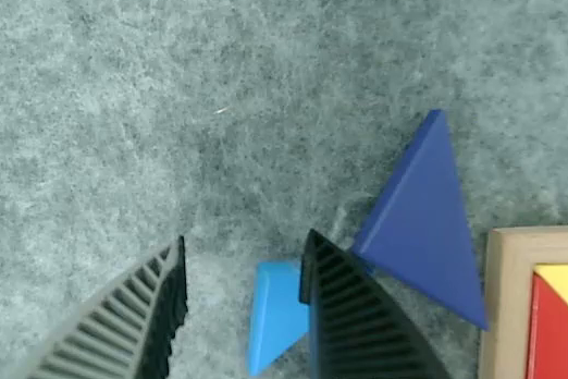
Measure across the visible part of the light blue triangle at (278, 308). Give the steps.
Real size ≈ 3.0 cm
Edge pixels: (278, 261), (278, 357)
Size in pixels = 357 - 261 = 96 px
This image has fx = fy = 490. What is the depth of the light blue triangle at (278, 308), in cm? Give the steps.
Depth = focal length · real size / size in pixels = 490 · 3.0 / 96 = 15.3 cm
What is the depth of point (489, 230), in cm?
15.0
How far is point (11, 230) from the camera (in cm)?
14.6
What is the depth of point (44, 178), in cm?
14.5
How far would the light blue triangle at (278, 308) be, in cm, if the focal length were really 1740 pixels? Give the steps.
Depth = focal length · real size / size in pixels = 1740 · 3.0 / 96 = 54.4 cm
